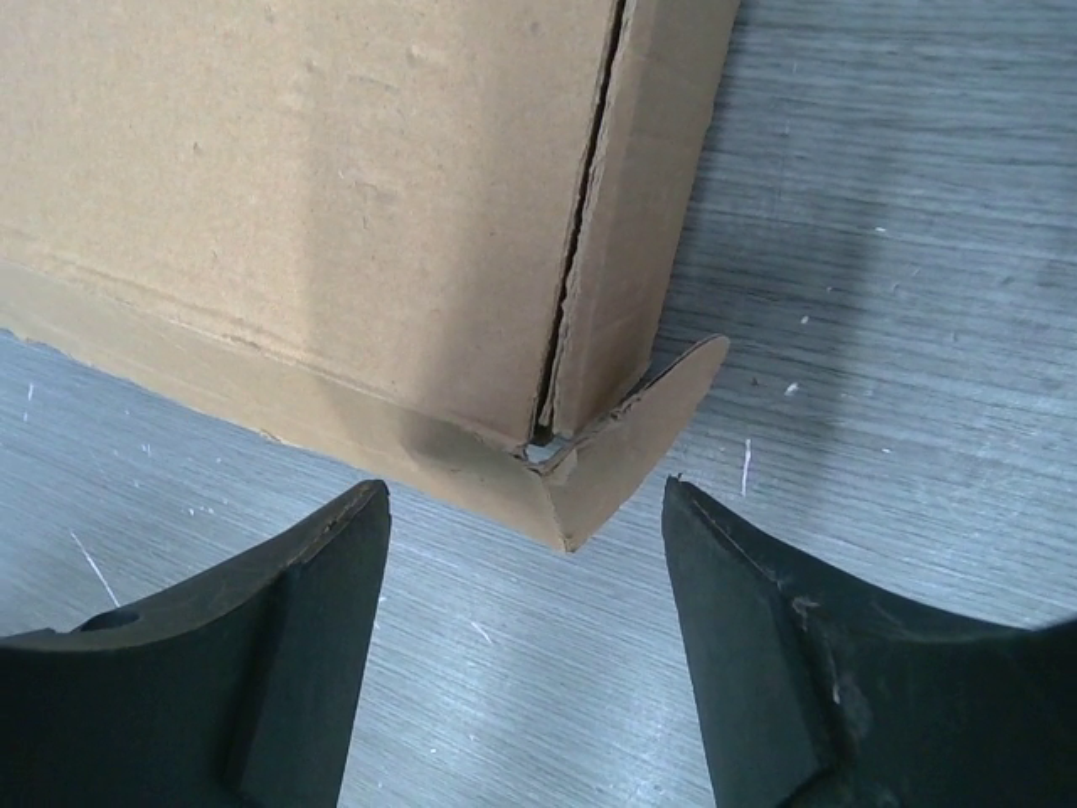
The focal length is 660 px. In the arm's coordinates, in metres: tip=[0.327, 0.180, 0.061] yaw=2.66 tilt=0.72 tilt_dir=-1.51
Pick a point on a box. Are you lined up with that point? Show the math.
Box: pixel (372, 231)
Where the gripper would land if it went straight down: (519, 490)
Gap right in the picture ≈ -0.017 m
Gap up in the picture ≈ 0.056 m
Picture right, in the arm's axes = (cos(yaw), sin(yaw)) = (cos(2.66), sin(2.66)) = (-0.886, 0.463)
Picture up, in the arm's axes = (-sin(yaw), cos(yaw)) = (-0.463, -0.886)
Move = gap right × picture right + gap up × picture up = -0.017 × (-0.886, 0.463) + 0.056 × (-0.463, -0.886) = (-0.011, -0.057) m
Goal = tip + move = (0.327, 0.180) + (-0.011, -0.057) = (0.316, 0.123) m
Distance to move = √((-0.011)² + (-0.057)²) = 0.058 m
Lined up (within 0.02 m)? 0.058 ≥ 0.02, so no
